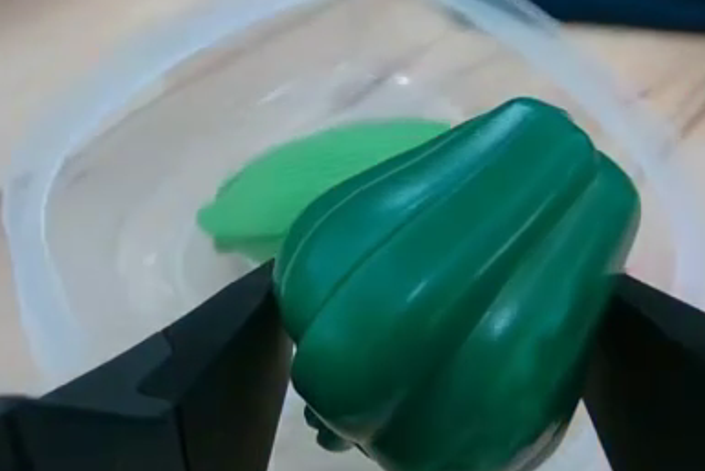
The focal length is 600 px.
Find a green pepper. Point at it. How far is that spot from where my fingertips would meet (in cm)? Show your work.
Where the fingertips would meet: at (423, 282), depth ≈ 11.0 cm
Green pepper: at (449, 261), depth ≈ 7.5 cm
Ahead = object depth - fingertip depth = 7.5 - 11.0 = -3.5 cm
Right of the fingertips ≈ 0.0 cm
Down from the fingertips ≈ -0.9 cm
Distance = √(ahead² + right² + down²) = √((-3.5)² + 0.0² + (-0.9)²) = 3.6 cm
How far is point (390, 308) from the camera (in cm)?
7.2
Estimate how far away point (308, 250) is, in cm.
8.2
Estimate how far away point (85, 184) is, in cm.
20.8
